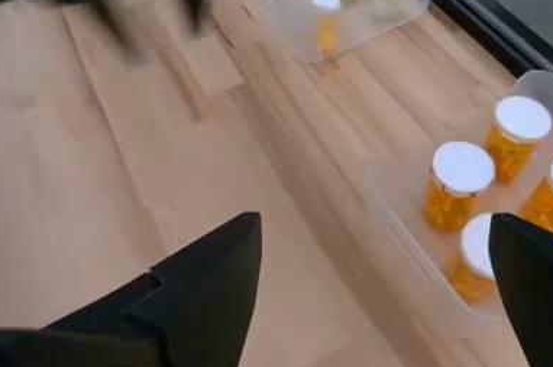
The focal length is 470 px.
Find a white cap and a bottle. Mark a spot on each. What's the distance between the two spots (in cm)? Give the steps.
White cap: pixel (463, 166), depth ≈ 34.1 cm
Bottle: pixel (326, 0), depth ≈ 45.8 cm
Offset across the image ≈ 18.9 cm
Depth offset = 45.8 − 34.1 = 11.7 cm
Distance = √(offset across the image² + depth offset²) = √(18.9² + 11.7²) = 22.2 cm
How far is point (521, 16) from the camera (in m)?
1.962
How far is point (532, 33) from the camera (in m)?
1.894
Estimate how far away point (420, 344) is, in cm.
34.1
